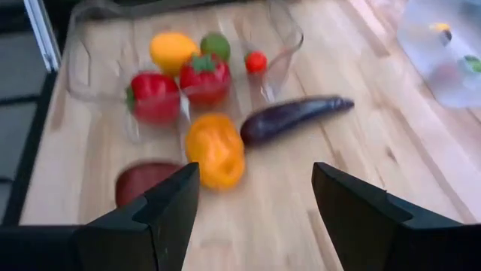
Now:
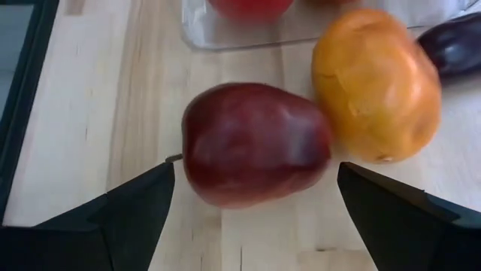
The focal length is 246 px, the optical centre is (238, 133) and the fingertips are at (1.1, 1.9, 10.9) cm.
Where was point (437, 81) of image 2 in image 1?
[237, 147]
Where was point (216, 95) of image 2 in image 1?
[128, 172]
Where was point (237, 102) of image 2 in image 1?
[139, 173]
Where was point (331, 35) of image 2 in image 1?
[189, 131]
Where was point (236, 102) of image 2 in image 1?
[137, 174]
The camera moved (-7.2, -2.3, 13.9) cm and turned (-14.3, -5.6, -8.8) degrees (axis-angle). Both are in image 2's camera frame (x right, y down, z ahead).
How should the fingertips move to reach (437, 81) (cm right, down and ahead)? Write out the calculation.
Same point in image 1: (237, 147)
Lens distortion: small
Without the rotation = (237, 147) rotated by (14.3, 5.6, 8.8) degrees = (264, 87)
Disparity in x = 264 - 437 = -173 px
Pixels from centre = 264 - 238 = 26 px
Depth = (focal length * move right - pixels from centre * move ahead) / disparity = (246 * (-7.2) - 26 * 13.9) / (-173) = (-1771.2 - 361.4) / (-173) = -2132.6 / (-173) = 12.3 cm
Right of the camera = (x - centre x) * depth / focal length = (437 - 238) * 12.3 / 246 = 10.0 cm
Down from the camera = (y - centre y) * depth / focal length = (81 - 133) * 12.3 / 246 = -2.6 cm
Offset = (right, down, depth) - fingertips = (10.0, -2.6, 12.3) - (1.1, 1.9, 10.9) = (8.9, -4.5, 1.4) cm
If I closed now, would that point be between the fingertips? no
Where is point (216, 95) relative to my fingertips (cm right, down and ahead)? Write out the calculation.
Same point in image 1: (128, 172)
Lens distortion: small
Without the rotation = (128, 172) rotated by (14.3, 5.6, 8.8) degrees = (156, 95)
Disparity in x = 156 - 216 = -60 px
Pixels from centre = 156 - 238 = -82 px
Depth = (focal length * move right - pixels from centre * move ahead) / disparity = (246 * (-7.2) - (-82) * 13.9) / (-60) = (-1771.2 - (-1139.8)) / (-60) = -631.4 / (-60) = 10.5 cm
Right of the camera = (x - centre x) * depth / focal length = (216 - 238) * 10.5 / 246 = -0.9 cm
Down from the camera = (y - centre y) * depth / focal length = (95 - 133) * 10.5 / 246 = -1.6 cm
Offset = (right, down, depth) - fingertips = (-0.9, -1.6, 10.5) - (1.1, 1.9, 10.9) = (-2.0, -3.5, -0.4) cm
If I closed now, would that point be between the fingertips? no
